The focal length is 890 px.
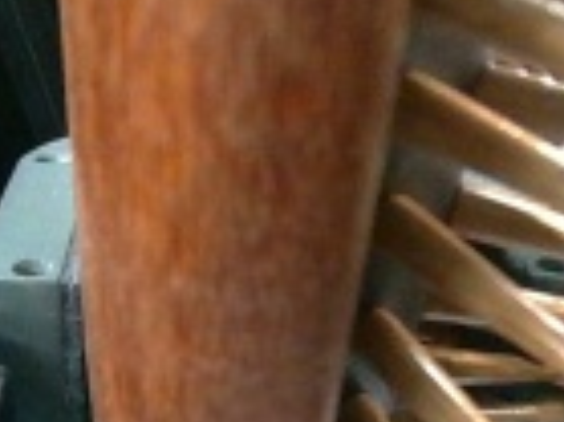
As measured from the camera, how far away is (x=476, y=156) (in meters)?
0.06

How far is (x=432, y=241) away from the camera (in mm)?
66

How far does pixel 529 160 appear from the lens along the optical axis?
62 mm

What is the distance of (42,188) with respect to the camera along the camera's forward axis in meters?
0.10

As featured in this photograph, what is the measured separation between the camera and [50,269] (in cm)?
8.0
